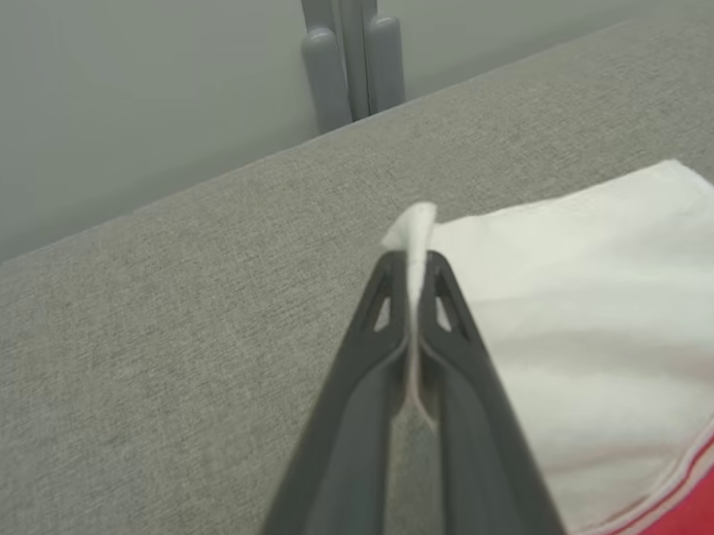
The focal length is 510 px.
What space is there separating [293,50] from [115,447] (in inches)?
17.03

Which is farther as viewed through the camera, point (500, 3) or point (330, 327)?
point (500, 3)

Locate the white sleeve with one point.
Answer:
(624,319)

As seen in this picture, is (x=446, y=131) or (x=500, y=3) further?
(x=500, y=3)

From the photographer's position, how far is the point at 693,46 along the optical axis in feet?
0.97

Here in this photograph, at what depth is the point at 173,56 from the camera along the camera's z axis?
46.5 centimetres

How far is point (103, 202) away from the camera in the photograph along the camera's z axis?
560 millimetres

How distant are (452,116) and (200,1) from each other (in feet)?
0.94

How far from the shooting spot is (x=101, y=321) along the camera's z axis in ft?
0.71

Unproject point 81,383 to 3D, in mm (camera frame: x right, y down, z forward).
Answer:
(-104, 44, 200)

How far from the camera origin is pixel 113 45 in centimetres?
43.6

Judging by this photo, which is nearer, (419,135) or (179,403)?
(179,403)

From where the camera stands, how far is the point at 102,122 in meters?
0.49

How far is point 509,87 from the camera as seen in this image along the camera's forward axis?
29.1cm

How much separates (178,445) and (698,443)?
17.1 cm

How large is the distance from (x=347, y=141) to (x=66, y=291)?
0.15 meters

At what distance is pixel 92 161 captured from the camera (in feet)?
1.69

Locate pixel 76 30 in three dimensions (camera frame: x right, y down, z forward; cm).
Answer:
(-23.0, -19.5, 41.6)
